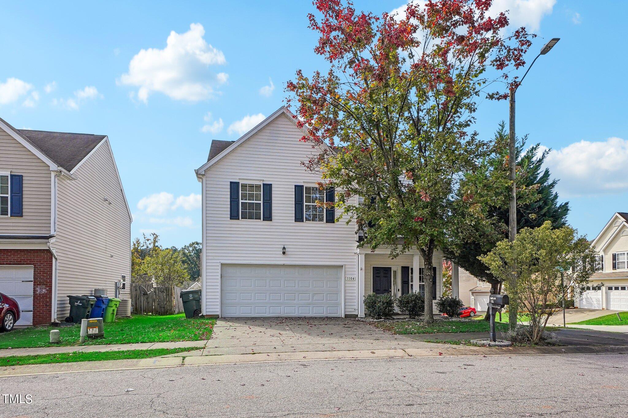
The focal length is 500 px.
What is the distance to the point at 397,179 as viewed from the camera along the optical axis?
1611cm

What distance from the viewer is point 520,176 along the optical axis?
15.8 metres

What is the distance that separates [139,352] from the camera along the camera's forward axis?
36.4 feet

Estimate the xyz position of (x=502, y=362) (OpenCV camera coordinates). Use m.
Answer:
(3.81, 3.09, 10.15)

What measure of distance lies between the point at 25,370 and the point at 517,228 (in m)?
17.7

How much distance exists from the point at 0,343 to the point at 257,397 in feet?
30.6

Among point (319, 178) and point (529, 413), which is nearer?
point (529, 413)

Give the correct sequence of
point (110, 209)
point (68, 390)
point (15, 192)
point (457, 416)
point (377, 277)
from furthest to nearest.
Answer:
point (110, 209) → point (377, 277) → point (15, 192) → point (68, 390) → point (457, 416)

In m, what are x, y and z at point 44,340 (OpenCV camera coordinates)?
(-7.14, 3.48, 13.35)

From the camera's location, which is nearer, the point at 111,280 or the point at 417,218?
the point at 417,218

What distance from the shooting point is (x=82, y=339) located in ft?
41.2

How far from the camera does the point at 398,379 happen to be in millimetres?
8156

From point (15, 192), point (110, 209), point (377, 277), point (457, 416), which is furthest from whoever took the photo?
point (110, 209)

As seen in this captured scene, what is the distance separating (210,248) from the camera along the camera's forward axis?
1933 centimetres

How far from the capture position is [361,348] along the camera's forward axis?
1211 cm

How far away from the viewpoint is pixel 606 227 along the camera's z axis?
126ft

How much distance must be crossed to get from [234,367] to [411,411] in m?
4.39

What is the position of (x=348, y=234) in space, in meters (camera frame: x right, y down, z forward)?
(1.42, 1.04, 20.70)

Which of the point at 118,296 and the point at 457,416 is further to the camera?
the point at 118,296

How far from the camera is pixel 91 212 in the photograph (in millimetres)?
22203

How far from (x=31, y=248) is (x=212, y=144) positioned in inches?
317

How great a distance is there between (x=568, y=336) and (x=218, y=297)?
12031 millimetres

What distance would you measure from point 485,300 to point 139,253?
32156 millimetres
